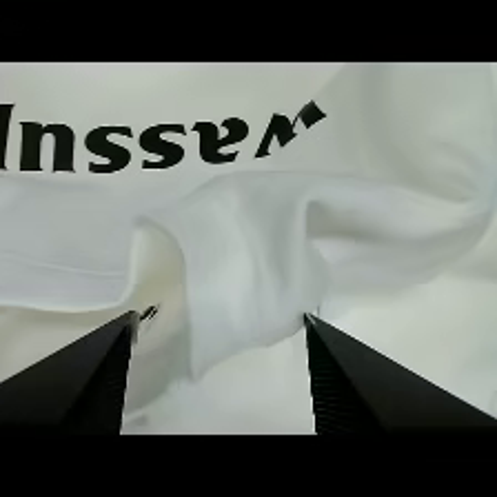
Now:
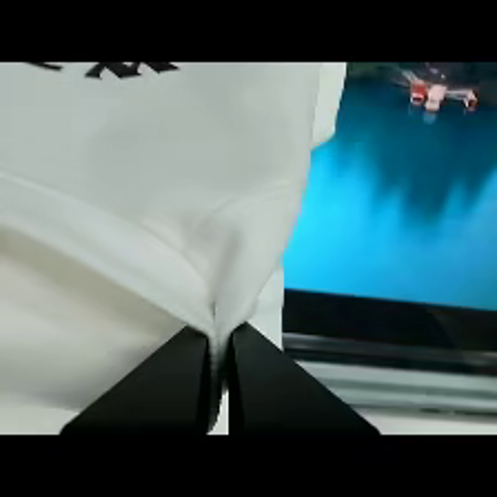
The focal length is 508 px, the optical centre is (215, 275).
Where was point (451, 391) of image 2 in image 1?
out of view
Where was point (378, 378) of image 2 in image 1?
out of view
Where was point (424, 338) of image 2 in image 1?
out of view
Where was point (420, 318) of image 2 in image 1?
out of view
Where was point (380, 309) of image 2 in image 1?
out of view
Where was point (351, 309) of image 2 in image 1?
out of view
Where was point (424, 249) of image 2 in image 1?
out of view
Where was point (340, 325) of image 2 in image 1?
out of view
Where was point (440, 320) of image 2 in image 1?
out of view
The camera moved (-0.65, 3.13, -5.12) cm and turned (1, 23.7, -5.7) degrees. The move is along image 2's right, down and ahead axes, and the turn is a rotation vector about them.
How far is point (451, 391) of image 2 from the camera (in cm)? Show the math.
Same point in image 1: out of view, so can't triangulate
Estimated depth ≈ 47.3 cm
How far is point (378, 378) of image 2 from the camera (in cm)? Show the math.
Same point in image 1: out of view, so can't triangulate
Estimated depth ≈ 46.1 cm
